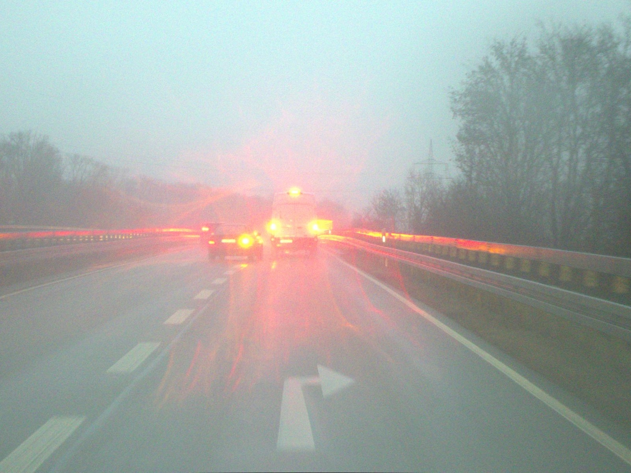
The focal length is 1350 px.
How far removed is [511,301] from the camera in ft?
75.7

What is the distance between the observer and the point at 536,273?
19121 mm

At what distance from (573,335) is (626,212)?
14.3m

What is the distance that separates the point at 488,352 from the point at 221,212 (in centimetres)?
3416

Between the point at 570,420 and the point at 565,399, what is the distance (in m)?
0.68

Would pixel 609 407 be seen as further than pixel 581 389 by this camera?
No

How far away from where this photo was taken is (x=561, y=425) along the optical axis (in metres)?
10.2

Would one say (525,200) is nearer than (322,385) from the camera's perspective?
No

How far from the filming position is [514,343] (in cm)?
1592

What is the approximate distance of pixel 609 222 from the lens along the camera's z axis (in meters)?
35.5

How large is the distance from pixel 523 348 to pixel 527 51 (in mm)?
30938

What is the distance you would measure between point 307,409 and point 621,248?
22.3 meters

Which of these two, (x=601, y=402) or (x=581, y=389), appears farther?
(x=581, y=389)

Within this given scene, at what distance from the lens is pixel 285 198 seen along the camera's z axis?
56490 millimetres

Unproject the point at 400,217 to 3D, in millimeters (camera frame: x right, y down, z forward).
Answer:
(2625, -577, 41664)

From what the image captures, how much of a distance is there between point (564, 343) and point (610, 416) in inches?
218

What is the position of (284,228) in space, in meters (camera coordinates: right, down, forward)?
(-1.29, -0.33, 56.32)

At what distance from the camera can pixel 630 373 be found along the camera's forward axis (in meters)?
13.7

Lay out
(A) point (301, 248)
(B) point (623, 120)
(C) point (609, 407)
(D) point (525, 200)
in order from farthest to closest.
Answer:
(A) point (301, 248) → (D) point (525, 200) → (B) point (623, 120) → (C) point (609, 407)

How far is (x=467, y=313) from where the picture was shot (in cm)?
2087

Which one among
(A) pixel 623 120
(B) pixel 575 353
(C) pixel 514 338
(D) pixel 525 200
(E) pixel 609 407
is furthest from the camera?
(D) pixel 525 200

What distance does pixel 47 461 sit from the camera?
820 cm

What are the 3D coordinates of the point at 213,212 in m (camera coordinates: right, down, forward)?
(-3.70, -0.87, 48.91)
